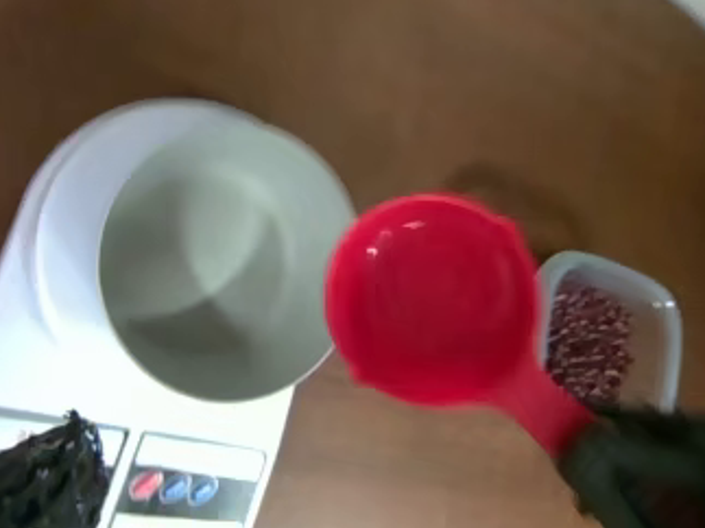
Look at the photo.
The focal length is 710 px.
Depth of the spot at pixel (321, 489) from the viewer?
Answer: 0.430 meters.
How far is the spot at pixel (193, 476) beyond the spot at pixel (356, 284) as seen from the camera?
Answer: 0.177 meters.
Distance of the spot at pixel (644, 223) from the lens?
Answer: 0.621 meters.
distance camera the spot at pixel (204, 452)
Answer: 0.369 meters.
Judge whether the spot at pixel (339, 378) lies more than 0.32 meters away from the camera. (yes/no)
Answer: Yes.
